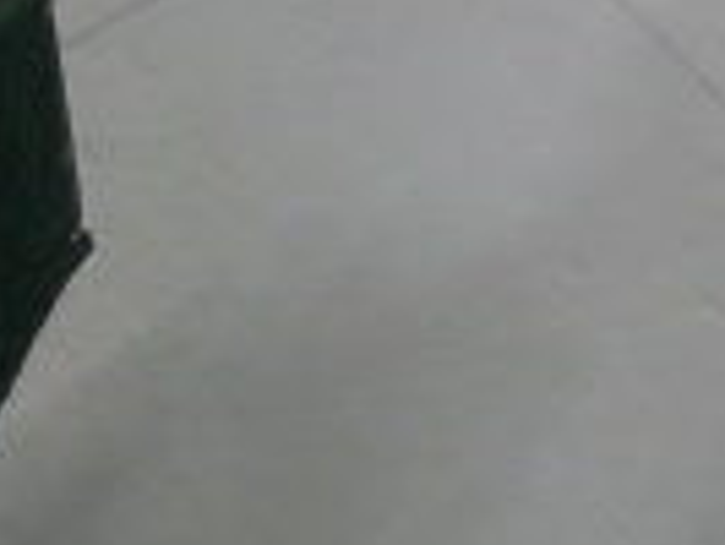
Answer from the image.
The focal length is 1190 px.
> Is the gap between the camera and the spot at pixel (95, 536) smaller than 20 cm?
Yes.
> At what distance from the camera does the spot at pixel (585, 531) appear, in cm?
Approximately 12.3 cm.
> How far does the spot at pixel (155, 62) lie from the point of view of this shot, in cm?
The depth is 14.3 cm.
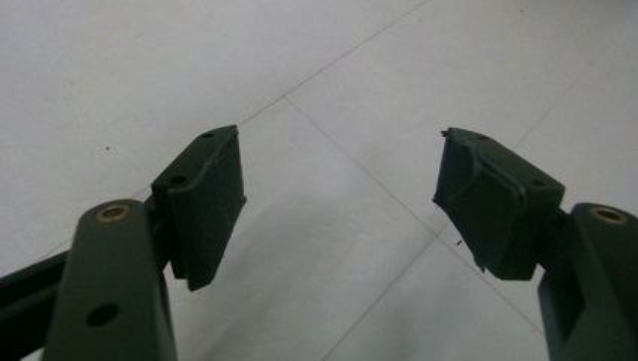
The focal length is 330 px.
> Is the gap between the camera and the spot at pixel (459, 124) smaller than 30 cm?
Yes.
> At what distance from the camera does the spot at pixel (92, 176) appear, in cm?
Approximately 13.3 cm.
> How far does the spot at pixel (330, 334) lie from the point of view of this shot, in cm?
The depth is 11.2 cm.
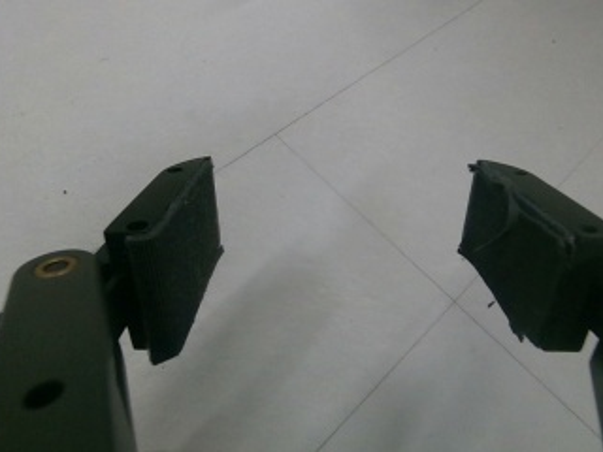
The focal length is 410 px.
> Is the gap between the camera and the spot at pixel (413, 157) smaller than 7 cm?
No.
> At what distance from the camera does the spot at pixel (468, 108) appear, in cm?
Approximately 17.7 cm.
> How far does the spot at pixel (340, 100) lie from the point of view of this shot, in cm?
The depth is 17.5 cm.
